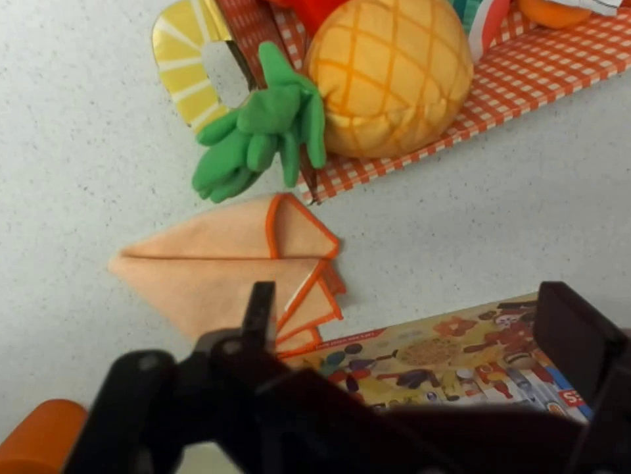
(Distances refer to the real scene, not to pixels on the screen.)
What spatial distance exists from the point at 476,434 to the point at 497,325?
13.52 inches

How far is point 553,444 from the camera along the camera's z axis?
87 mm

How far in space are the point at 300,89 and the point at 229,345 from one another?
161 mm

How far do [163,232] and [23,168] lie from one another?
0.360ft

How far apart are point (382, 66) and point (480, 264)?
25.1 cm

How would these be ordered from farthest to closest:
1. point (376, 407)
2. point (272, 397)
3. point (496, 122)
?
point (376, 407) > point (496, 122) > point (272, 397)

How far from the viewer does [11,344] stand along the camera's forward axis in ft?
1.349

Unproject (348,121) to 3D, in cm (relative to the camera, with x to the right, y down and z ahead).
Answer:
(1.7, -5.9, 24.5)

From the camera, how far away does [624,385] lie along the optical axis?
3.69 inches

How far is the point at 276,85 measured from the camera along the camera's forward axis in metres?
0.242

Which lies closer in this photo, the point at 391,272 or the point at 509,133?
the point at 509,133

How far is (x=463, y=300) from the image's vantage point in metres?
0.441

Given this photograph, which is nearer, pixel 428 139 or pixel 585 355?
pixel 585 355

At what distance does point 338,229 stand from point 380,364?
0.115m

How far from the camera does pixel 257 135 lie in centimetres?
22.1

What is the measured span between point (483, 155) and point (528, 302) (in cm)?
14.1

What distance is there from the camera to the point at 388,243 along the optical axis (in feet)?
1.348

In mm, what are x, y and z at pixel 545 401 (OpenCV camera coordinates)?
(150, 108, 317)

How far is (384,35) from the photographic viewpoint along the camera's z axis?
23.1cm

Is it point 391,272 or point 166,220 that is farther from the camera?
point 391,272

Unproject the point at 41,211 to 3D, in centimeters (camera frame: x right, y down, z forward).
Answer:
(-21.2, -2.0, 36.9)

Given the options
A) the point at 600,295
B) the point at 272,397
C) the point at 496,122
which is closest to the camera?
the point at 272,397

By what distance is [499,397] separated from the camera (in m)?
0.329
